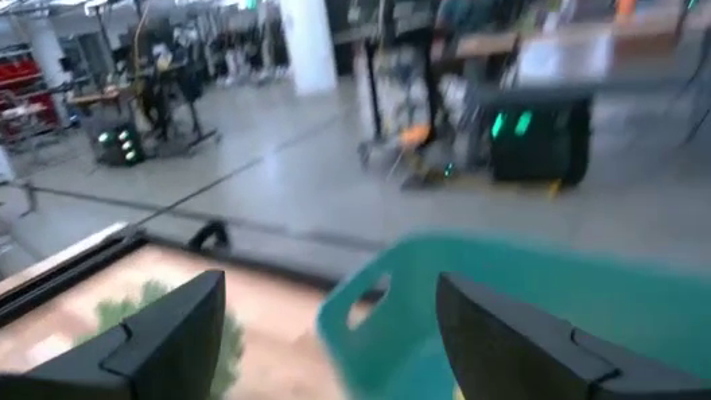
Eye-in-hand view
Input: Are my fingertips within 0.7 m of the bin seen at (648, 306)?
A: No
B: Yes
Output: B
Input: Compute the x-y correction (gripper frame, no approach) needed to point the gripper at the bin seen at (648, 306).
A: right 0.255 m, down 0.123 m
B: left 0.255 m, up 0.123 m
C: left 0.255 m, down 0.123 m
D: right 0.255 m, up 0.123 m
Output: A
